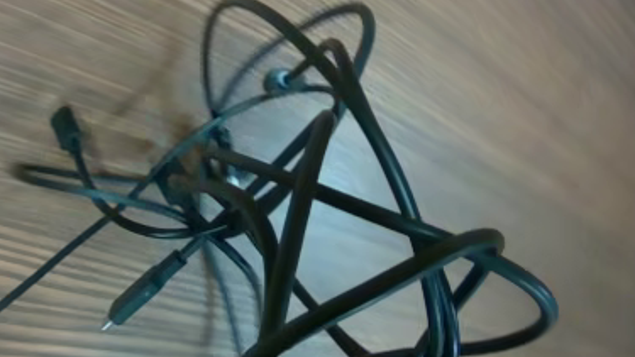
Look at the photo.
Q: Depth check: which is nearer the camera, point <36, 164> or point <239, 349>?
A: point <36, 164>
Q: Guess how far point <151, 164> is from the lens. (in cm) Number only.
A: 25.7
Q: Find the depth of point <298, 283>. (in cm) Number only.
A: 32.7
Q: I need to know which is nearer the camera, point <358, 325> or point <608, 148>.
A: point <358, 325>
Q: Give an estimate of the distance between point <298, 283> and point <358, 325>. (in cm) Number only.
A: 7.7
Q: What distance is point <607, 271> from the camera at? (in cm) Number only.
A: 56.7
